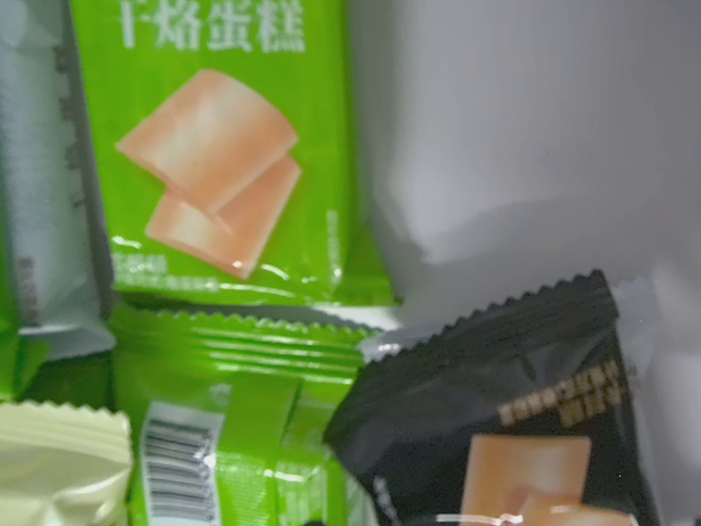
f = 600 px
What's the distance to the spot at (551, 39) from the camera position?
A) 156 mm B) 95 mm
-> B
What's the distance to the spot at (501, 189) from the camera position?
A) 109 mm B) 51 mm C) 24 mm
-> A
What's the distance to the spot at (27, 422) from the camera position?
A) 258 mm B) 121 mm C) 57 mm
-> B
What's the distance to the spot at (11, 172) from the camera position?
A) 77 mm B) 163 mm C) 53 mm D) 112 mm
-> D
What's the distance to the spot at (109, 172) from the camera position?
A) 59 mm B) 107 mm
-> B
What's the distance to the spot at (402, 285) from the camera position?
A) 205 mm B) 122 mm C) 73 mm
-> B
